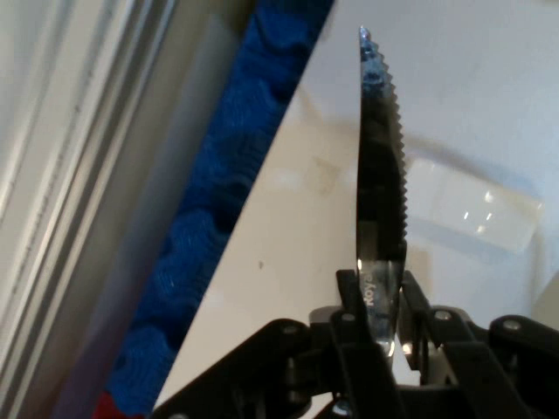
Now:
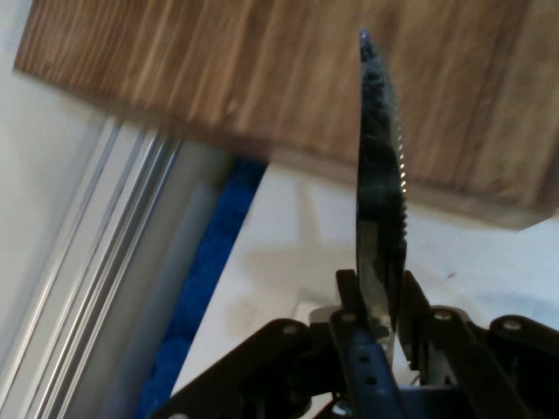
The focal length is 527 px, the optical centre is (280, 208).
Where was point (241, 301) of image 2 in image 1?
[308, 158]
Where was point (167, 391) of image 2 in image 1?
[186, 271]
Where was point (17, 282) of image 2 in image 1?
out of view
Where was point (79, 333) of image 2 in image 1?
[74, 197]
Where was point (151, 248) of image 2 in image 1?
[156, 99]
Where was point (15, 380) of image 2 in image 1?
out of view
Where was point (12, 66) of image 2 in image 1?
out of view
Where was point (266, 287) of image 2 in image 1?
[347, 138]
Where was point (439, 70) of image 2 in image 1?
out of view
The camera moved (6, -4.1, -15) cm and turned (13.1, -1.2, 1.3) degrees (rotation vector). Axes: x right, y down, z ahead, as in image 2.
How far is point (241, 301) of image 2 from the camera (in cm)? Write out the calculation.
In image 1: (308, 158)
Lens distortion: small
Corrected for the turn = (308, 158) rotated by (-13.1, 1.2, -1.3) degrees = (320, 278)
Parallax in x = 320 − 241 = 79 px
Pixels from centre = 320 − 280 = 40 px
Depth = (focal length × move right − pixels from centre × move ahead) ÷ parallax = (527 × 6 − 40 × (-15)) ÷ 79 = (3162 − (-600)) ÷ 79 = 3762 ÷ 79 = 47.6 cm
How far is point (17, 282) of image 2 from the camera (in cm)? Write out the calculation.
In image 1: out of view, so can't triangulate
Depth by eye ≈ 54.2 cm
